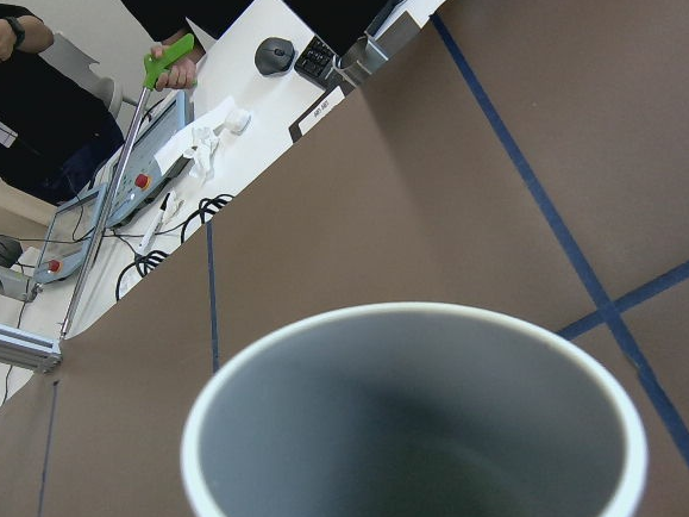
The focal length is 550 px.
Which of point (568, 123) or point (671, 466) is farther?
point (568, 123)

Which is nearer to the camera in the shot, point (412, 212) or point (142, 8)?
point (412, 212)

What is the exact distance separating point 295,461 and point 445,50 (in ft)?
1.736

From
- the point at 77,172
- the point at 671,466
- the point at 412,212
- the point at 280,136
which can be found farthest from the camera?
the point at 77,172

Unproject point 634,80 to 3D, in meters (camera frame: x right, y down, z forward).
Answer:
(0.223, -0.137, 0.421)

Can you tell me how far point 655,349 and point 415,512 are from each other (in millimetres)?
243

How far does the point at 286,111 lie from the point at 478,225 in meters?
0.582

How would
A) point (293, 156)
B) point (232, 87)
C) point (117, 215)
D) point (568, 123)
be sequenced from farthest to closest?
point (117, 215) → point (232, 87) → point (293, 156) → point (568, 123)

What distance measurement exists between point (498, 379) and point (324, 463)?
0.177ft

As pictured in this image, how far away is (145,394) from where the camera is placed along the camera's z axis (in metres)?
0.716

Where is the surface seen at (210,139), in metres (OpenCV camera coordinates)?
(-0.262, -0.231, 1.078)

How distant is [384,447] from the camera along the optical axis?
162 mm

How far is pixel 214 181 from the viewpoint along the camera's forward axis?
3.400 feet

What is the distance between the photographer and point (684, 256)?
1.143ft

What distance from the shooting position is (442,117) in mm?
547

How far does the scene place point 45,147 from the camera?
5.448 ft

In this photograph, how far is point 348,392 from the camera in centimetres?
15.4

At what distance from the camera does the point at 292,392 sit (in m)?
0.143

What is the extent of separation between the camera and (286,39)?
101.1cm

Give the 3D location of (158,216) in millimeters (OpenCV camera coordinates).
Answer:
(-371, -84, 1103)

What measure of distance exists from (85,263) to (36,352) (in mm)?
346

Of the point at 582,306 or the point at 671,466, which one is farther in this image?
the point at 582,306

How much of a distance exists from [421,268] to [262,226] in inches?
10.47
